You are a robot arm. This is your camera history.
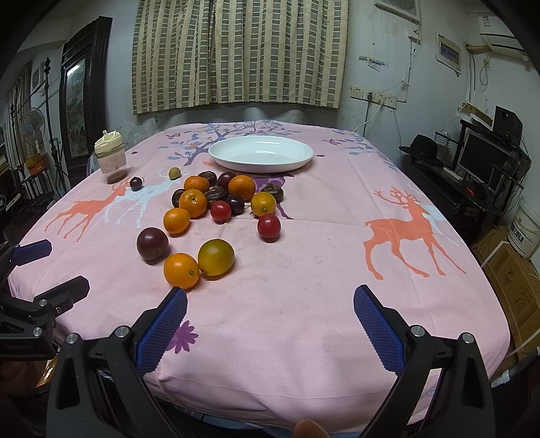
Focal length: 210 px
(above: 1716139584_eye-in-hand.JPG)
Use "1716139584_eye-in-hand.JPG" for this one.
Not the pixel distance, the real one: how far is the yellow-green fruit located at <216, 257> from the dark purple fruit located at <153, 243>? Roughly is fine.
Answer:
roughly 8 centimeters
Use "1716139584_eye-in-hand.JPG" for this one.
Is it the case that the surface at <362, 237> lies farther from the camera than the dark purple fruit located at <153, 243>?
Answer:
yes
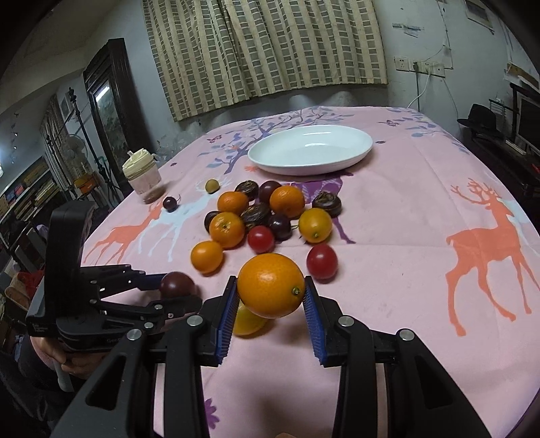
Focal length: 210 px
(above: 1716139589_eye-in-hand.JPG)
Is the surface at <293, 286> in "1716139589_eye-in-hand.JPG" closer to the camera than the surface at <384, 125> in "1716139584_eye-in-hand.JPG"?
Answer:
yes
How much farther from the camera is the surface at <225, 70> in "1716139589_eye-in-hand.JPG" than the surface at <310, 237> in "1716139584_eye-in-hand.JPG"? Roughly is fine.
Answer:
64 centimeters
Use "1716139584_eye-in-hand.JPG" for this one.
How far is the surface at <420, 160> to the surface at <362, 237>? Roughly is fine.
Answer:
roughly 111 centimeters
